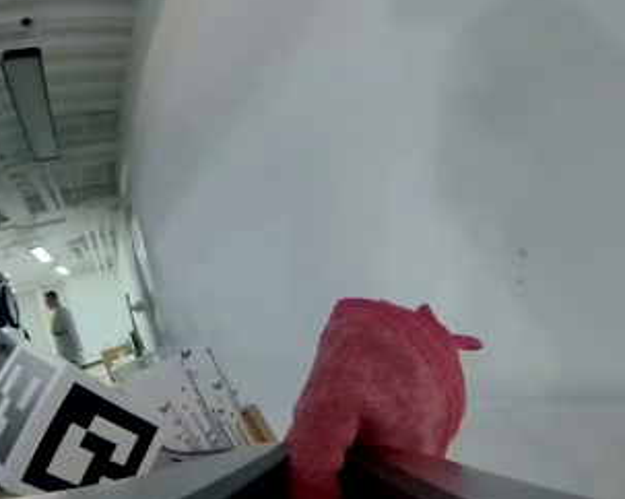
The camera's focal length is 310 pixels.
Report the point-to-point distance between the surface at <161, 141> and the surface at <450, 186>. A rough figure will do.
50 in

What's the depth of the surface at <161, 392> in this frame? A rough figure will do.
9 in

Could you estimate how far the surface at <232, 436> is from the camera? A rough figure will do.
10 in

